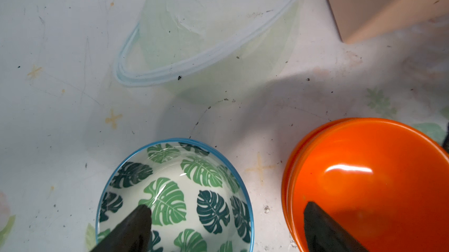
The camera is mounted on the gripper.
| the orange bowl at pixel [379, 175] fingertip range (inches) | 5.6 |
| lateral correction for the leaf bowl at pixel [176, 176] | left |
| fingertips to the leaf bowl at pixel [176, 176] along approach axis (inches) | 2.6 |
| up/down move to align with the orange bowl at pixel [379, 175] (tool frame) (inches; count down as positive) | 1.3 |
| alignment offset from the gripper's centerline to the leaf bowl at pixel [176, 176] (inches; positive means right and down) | (-2.0, 2.1) |
